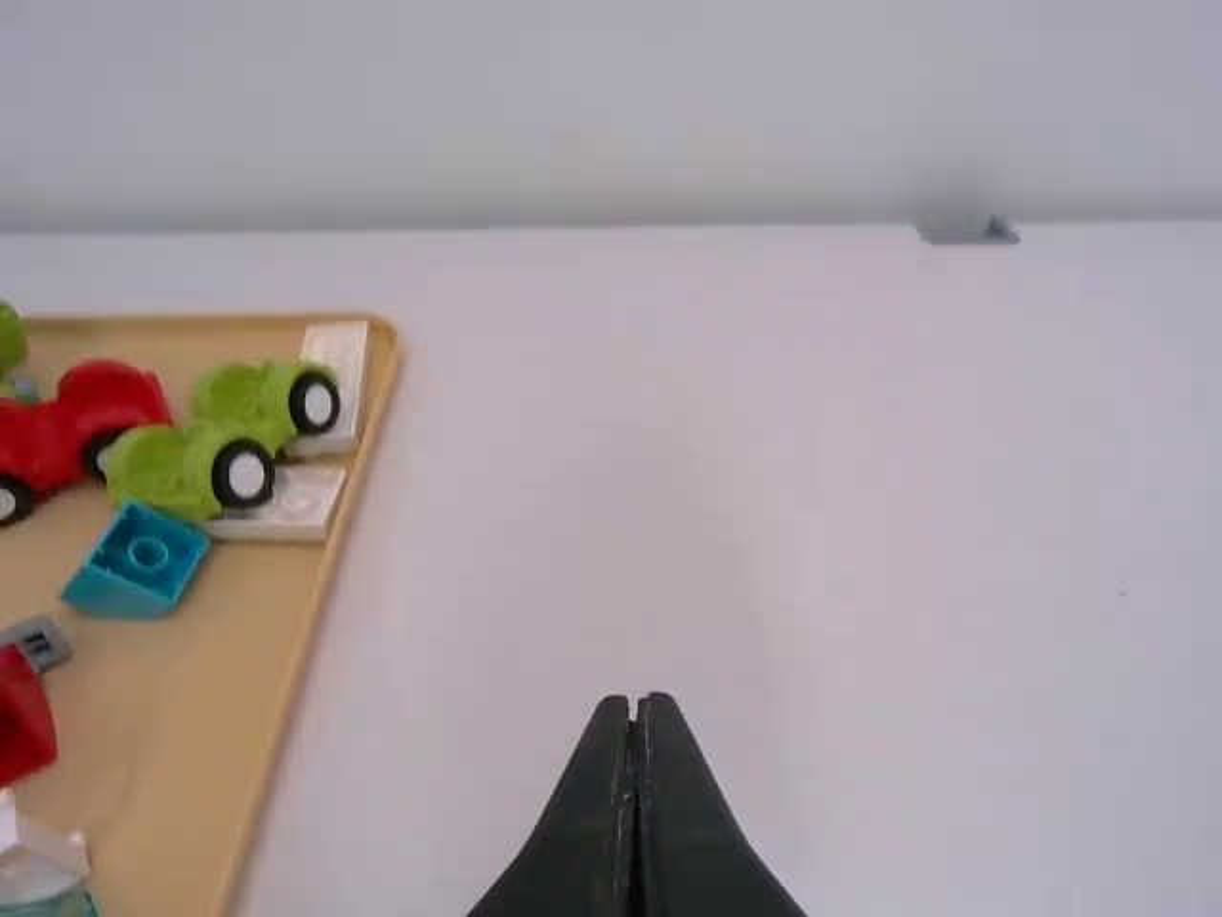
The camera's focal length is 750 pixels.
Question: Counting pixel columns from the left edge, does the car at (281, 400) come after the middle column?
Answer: No

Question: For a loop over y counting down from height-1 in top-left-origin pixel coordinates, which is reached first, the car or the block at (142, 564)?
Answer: The block

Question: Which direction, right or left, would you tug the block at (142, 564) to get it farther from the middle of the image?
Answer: Left

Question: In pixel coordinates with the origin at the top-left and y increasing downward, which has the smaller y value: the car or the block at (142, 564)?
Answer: The car

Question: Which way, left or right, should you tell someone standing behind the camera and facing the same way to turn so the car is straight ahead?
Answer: Left

